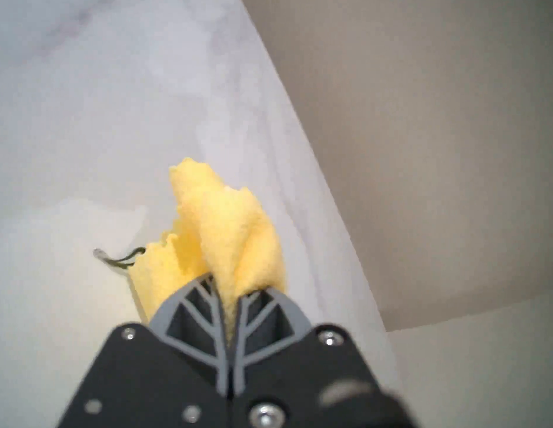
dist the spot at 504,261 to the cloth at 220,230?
111.7 cm.
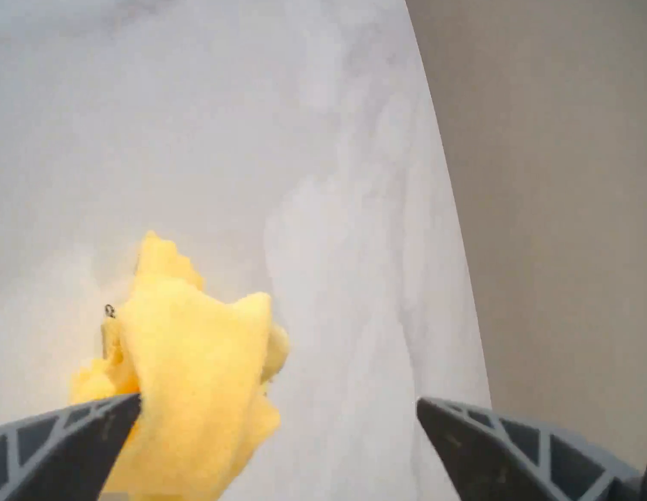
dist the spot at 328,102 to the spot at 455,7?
57.9 cm.
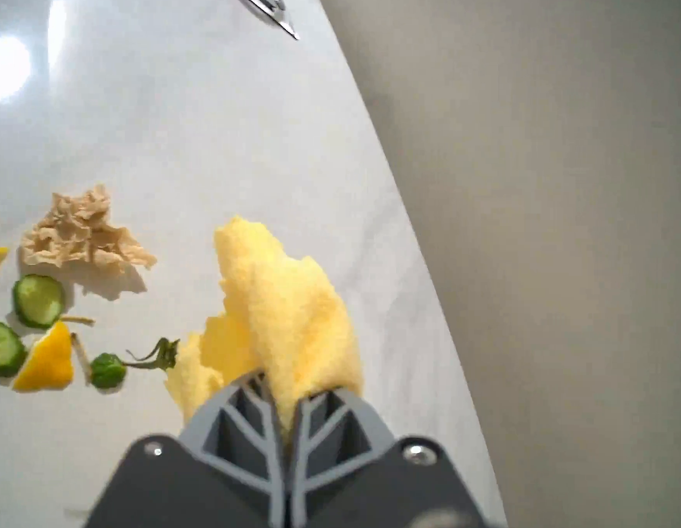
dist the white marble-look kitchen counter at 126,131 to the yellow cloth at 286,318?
26.1 cm.
